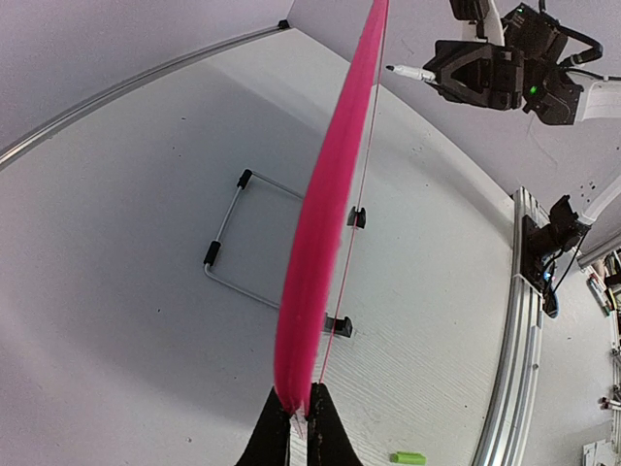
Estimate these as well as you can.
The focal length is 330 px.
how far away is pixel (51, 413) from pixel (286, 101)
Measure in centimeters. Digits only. 55.4
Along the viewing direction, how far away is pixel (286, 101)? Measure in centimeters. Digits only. 54.7
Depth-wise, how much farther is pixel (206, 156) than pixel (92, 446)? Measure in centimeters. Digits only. 21.3
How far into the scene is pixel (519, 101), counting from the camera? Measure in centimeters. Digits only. 26.9
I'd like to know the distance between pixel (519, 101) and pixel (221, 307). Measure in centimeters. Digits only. 37.4
